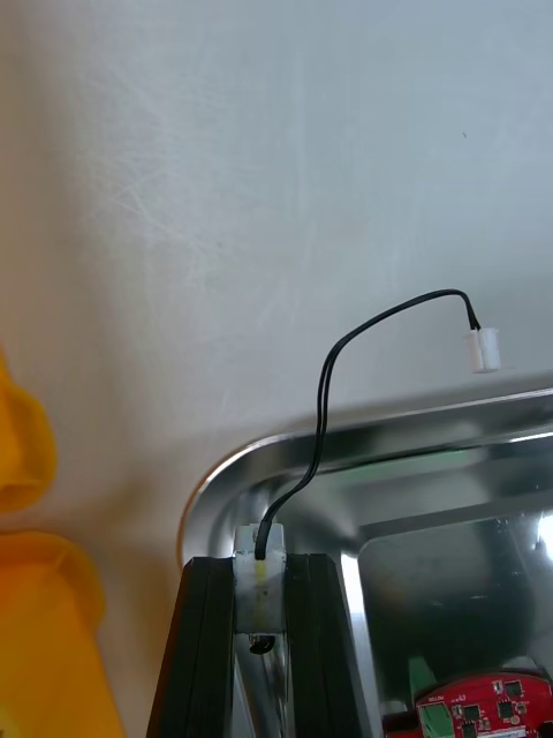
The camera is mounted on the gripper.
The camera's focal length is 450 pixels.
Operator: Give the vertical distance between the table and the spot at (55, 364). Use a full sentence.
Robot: Measured up from the table, the spot at (55, 364) is at 0 millimetres.
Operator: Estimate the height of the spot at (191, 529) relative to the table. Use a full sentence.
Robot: The spot at (191, 529) is 32 millimetres above the table.
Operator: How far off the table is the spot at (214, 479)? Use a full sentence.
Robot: Measured up from the table, the spot at (214, 479) is at 31 millimetres.
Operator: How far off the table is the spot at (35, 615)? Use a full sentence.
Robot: The spot at (35, 615) is 36 millimetres above the table.
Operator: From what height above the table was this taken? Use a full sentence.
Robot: The lens's height over the table is 155 millimetres.
